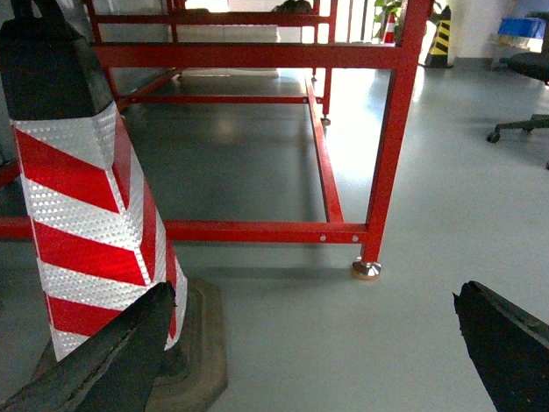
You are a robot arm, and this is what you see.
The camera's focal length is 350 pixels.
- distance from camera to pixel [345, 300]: 87 cm
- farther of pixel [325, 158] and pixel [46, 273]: pixel [325, 158]
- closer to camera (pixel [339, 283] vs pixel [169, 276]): pixel [169, 276]
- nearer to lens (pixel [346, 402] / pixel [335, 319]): pixel [346, 402]
